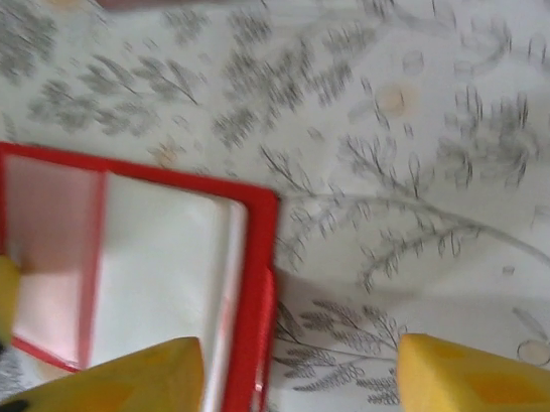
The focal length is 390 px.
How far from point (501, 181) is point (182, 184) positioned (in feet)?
0.39

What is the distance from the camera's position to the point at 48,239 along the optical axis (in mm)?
198

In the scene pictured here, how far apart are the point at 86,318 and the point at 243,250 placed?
0.317 ft

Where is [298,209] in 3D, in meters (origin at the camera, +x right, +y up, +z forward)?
(0.009, -0.001, 0.144)

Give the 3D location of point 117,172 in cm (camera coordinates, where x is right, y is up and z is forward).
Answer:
(-7.1, 1.5, 18.1)

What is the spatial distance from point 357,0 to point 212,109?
6.7cm

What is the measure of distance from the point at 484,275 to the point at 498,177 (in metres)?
0.03

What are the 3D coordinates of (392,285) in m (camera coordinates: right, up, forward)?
(0.039, -0.027, 0.130)

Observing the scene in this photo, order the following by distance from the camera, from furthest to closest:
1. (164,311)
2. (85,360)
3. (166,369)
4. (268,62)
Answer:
(85,360)
(164,311)
(268,62)
(166,369)

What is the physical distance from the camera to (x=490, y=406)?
0.192ft

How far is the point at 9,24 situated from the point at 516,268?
0.26 metres

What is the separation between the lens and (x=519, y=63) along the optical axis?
0.11 metres

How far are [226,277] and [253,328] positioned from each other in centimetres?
2.3

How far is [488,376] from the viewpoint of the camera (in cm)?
7.0

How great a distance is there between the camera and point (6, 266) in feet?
0.65

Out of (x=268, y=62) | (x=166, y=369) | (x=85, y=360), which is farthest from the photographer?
(x=85, y=360)

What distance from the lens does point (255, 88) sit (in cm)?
15.0

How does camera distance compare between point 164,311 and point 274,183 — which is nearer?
point 274,183

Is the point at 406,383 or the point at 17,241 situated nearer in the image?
the point at 406,383

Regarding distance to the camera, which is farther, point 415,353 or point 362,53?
point 362,53

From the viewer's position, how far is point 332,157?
0.451 feet

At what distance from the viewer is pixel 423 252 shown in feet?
0.41

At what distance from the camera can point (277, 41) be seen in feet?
0.48
